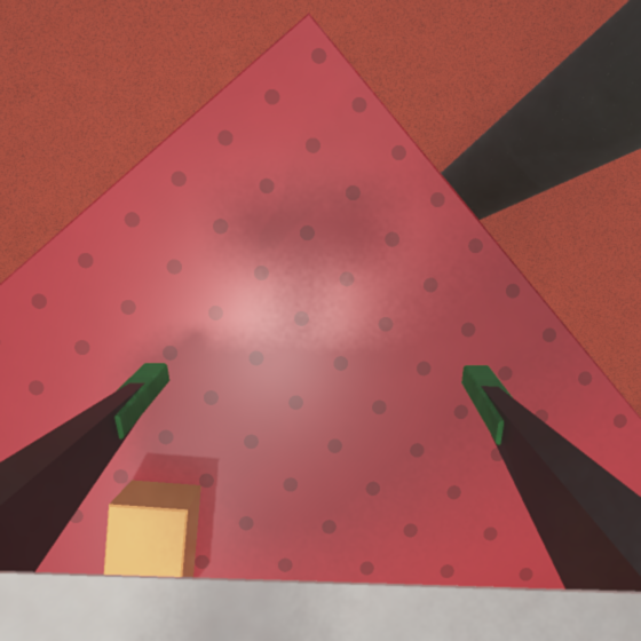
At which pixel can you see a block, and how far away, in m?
[152, 530], 0.215 m

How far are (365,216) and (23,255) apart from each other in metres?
0.98

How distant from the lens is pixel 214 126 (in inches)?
9.25

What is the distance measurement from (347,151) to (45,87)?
3.304 feet

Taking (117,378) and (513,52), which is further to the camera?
(513,52)

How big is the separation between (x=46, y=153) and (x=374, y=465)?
103.6 cm

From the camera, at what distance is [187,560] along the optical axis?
22.6 centimetres

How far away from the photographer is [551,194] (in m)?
0.97

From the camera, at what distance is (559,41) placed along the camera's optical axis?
37.32 inches

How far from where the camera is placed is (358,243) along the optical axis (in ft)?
0.79

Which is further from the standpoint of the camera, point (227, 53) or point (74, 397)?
point (227, 53)

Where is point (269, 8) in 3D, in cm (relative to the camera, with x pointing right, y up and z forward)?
(-11.5, 70.2, 91.7)

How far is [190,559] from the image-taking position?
0.771 feet

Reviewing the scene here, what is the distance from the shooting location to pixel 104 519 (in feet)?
0.80

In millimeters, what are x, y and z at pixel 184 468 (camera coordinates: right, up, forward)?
(-81, -89, 245)

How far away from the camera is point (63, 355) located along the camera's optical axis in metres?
0.24

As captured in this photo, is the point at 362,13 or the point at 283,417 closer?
the point at 283,417

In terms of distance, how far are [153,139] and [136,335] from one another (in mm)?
845
